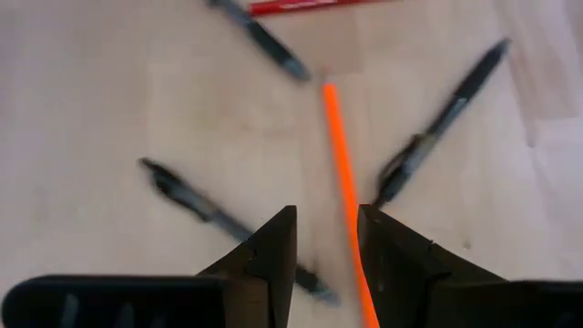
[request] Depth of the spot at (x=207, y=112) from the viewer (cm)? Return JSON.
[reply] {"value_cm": 19.0}
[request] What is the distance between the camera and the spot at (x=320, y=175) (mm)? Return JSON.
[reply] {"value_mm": 180}
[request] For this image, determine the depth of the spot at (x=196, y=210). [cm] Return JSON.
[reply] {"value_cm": 17.3}
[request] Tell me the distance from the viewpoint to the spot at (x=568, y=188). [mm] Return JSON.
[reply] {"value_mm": 176}
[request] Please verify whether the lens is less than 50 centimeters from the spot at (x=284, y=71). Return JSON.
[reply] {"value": true}
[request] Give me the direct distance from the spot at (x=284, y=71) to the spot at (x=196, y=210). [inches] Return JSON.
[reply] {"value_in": 4.1}
